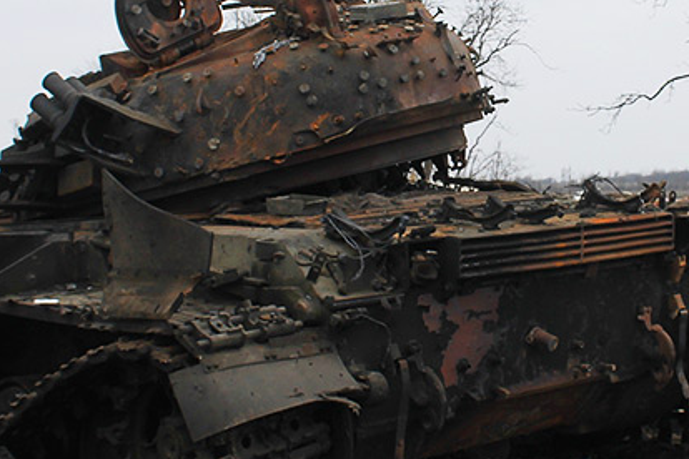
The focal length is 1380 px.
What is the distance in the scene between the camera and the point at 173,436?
6412 mm

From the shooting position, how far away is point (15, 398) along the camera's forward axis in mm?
6941

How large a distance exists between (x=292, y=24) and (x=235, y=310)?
2.35 meters

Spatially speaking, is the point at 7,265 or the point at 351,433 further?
the point at 7,265

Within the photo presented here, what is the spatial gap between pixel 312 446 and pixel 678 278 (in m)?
2.55

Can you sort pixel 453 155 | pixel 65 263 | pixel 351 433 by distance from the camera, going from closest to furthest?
1. pixel 351 433
2. pixel 65 263
3. pixel 453 155

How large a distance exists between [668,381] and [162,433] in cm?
290

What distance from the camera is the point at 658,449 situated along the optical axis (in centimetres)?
838

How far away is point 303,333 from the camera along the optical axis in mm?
6163

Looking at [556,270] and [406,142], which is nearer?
[556,270]

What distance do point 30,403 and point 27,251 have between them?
1.29 m

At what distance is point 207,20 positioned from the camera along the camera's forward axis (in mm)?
8226

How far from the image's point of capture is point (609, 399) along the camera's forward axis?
776 centimetres

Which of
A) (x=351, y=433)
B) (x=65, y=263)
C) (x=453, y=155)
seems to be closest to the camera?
(x=351, y=433)

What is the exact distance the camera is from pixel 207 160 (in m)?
7.56

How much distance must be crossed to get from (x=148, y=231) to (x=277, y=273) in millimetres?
772

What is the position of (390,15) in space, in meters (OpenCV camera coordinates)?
(0.27, -1.30, 8.35)

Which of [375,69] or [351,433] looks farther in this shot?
[375,69]

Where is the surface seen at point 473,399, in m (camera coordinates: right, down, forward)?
(0.63, 0.83, 6.80)

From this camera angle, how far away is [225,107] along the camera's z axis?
7.58 meters

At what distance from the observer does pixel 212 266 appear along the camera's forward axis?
6477 millimetres

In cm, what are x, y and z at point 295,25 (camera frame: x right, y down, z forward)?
(-28, -117, 794)

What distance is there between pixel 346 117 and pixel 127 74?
4.76 feet
